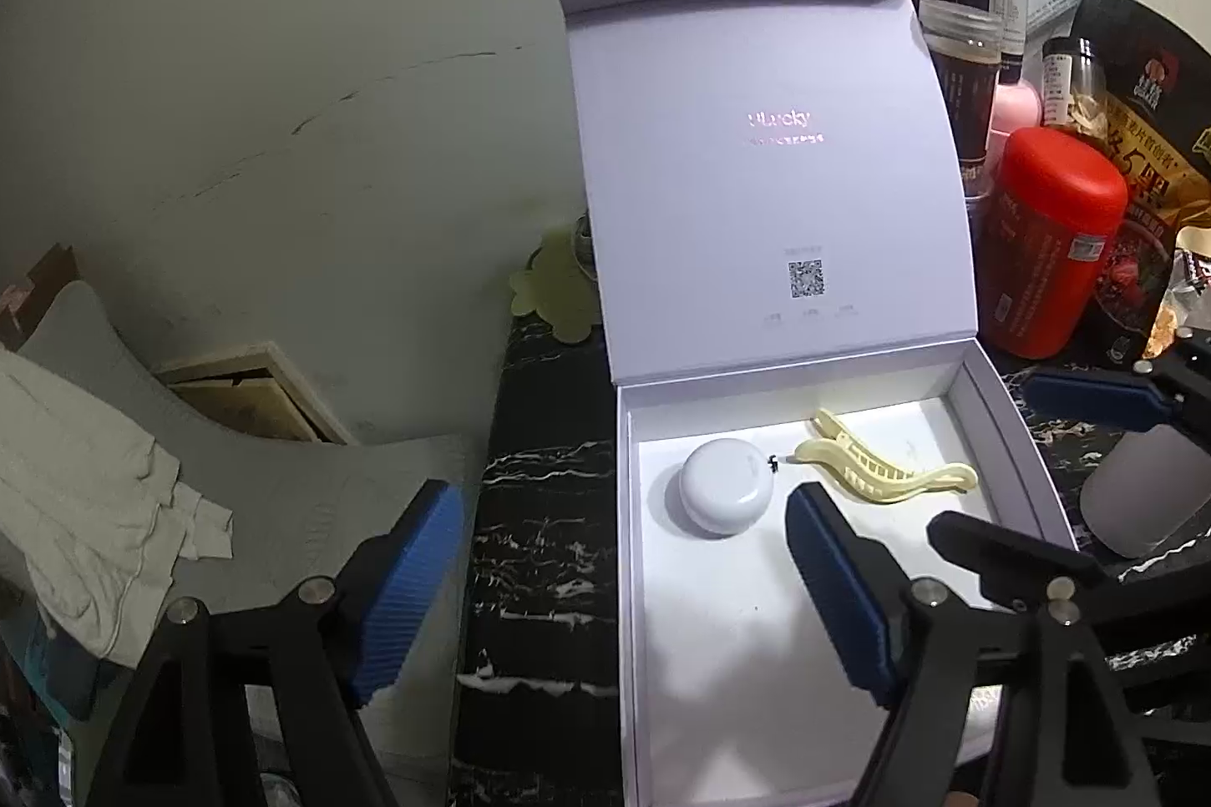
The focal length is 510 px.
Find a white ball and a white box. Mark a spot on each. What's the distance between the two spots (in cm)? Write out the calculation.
White ball: pixel (723, 478), depth ≈ 25.1 cm
White box: pixel (765, 123), depth ≈ 25.5 cm
Difference across the image ≈ 19.0 cm
Depth difference = 25.5 − 25.1 = 0.4 cm
Total distance = √(difference across the image² + depth difference²) = √(19.0² + 0.4²) = 19.0 cm
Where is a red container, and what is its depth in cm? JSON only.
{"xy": [1057, 203], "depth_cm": 22.0}
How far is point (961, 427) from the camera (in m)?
0.276
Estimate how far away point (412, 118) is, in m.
0.414
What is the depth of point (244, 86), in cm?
36.4
